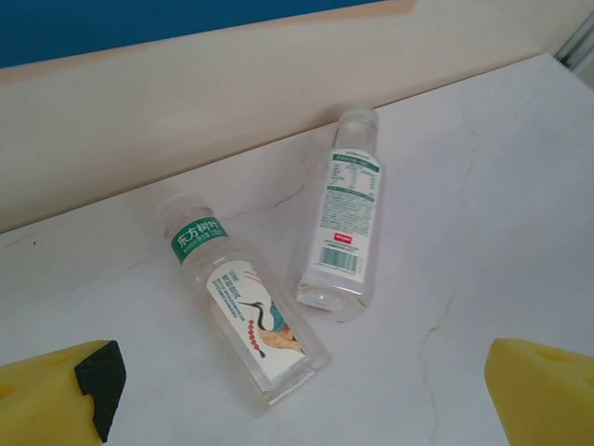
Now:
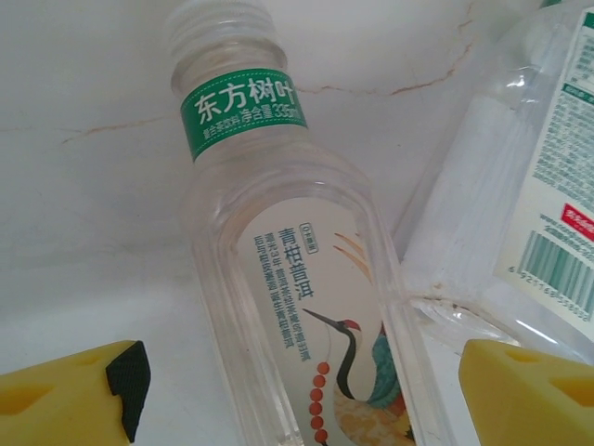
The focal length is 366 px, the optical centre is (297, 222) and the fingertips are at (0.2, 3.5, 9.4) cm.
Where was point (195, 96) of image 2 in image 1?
[176, 237]
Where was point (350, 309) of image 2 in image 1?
[257, 298]
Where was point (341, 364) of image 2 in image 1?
[257, 319]
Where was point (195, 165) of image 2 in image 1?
[183, 265]
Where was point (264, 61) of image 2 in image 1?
[202, 215]
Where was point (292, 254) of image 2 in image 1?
[228, 283]
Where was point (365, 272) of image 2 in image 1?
[259, 282]
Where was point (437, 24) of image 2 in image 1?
[289, 165]
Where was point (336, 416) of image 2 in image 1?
[260, 338]
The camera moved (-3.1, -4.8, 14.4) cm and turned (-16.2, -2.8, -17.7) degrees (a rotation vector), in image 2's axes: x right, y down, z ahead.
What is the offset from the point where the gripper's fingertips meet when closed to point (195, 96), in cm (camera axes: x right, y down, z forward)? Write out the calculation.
Match in image 1: (176, 237)
Lens distortion: small
Corrected for the turn = (176, 237) rotated by (16.2, 2.8, 17.7) degrees = (208, 97)
Shift in x = 208 - 195 = 13 px
Pixels from centre = 208 - 297 = -89 px
Depth = (focal length · move right - pixels from centre · move ahead) / shift = (366 · (-3.1) - (-89) · 14.4) / 13 = (-1134.6 - (-1281.6)) / 13 = 147 / 13 = 11.3 cm
Right of the camera = (x - centre x) · depth / focal length = (195 - 297) · 11.3 / 366 = -3.1 cm
Down from the camera = (y - centre y) · depth / focal length = (96 - 222) · 11.3 / 366 = -3.9 cm
Offset = (right, down, depth) - fingertips = (-3.1, -3.9, 11.3) - (0.2, 3.5, 9.4) = (-3.3, -7.4, 1.9) cm
Would the fingertips close on that exact spot? no
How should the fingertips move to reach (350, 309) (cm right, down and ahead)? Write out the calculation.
Match in image 1: (257, 298)
Lens distortion: small
Corrected for the turn = (257, 298) rotated by (16.2, 2.8, 17.7) degrees = (270, 182)
Shift in y = 182 - 309 = -127 px
Pixels from centre = 182 - 222 = -40 px
Depth = (focal length · move down - pixels from centre · move ahead) / shift = (366 · (-4.8) - (-40) · 14.4) / (-127) = (-1756.8 - (-576)) / (-127) = -1180.8 / (-127) = 9.3 cm
Right of the camera = (x - centre x) · depth / focal length = (350 - 297) · 9.3 / 366 = 1.3 cm
Down from the camera = (y - centre y) · depth / focal length = (309 - 222) · 9.3 / 366 = 2.2 cm
Offset = (right, down, depth) - fingertips = (1.3, 2.2, 9.3) - (0.2, 3.5, 9.4) = (1.1, -1.3, -0.1) cm
Would the fingertips close on that exact spot? maybe
